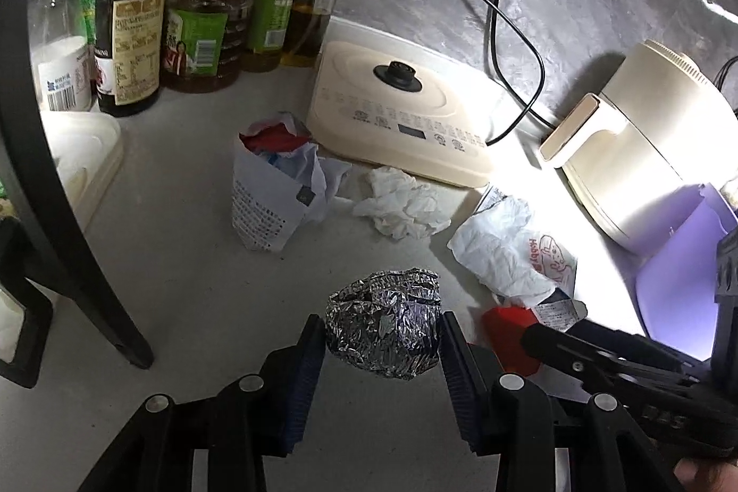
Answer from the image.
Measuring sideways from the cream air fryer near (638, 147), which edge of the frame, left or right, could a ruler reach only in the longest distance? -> left
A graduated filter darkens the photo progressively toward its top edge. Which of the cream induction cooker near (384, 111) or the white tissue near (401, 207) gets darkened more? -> the cream induction cooker
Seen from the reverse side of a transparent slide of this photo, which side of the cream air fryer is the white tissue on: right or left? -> right
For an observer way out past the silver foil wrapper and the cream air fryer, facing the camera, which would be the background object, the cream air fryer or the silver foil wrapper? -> the silver foil wrapper
